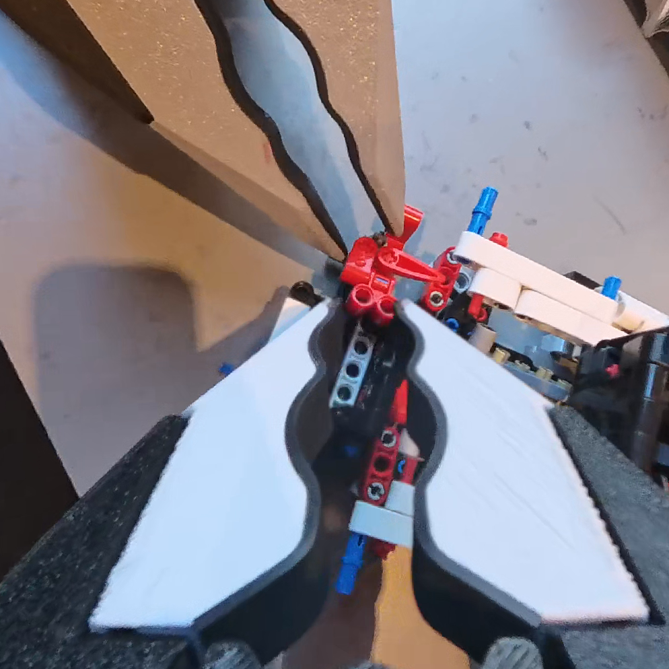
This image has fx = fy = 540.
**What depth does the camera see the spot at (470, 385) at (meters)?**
Looks like 0.101 m.

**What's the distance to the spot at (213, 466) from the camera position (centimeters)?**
8.5 cm from the camera.

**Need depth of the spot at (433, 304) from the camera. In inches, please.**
Estimated at 6.7 in.

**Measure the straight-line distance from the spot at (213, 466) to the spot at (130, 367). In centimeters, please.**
Roughly 10.7 cm.

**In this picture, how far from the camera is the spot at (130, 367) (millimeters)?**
It's roughly 181 mm from the lens.

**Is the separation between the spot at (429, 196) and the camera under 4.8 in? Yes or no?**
no

